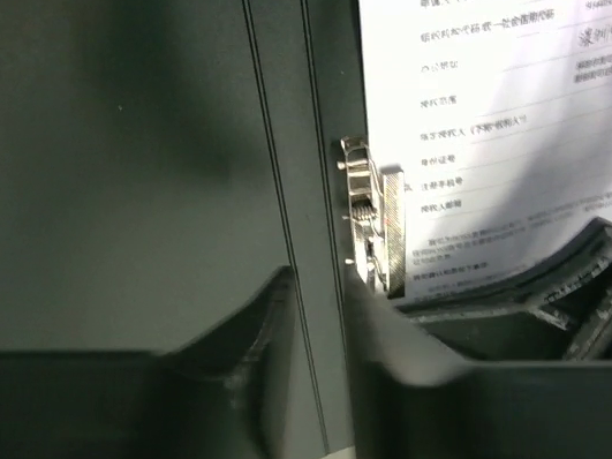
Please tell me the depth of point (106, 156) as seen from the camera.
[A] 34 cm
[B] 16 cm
[B] 16 cm
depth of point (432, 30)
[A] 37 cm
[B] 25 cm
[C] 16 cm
[C] 16 cm
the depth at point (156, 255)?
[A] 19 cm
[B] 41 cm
[A] 19 cm
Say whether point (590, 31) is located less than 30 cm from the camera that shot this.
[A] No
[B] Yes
[B] Yes
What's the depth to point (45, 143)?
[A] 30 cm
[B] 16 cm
[B] 16 cm
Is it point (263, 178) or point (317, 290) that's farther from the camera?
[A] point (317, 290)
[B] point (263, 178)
[A] point (317, 290)
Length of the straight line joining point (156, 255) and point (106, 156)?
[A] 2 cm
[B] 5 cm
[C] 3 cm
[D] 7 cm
[B] 5 cm
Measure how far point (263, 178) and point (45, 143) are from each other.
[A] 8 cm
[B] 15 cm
[A] 8 cm
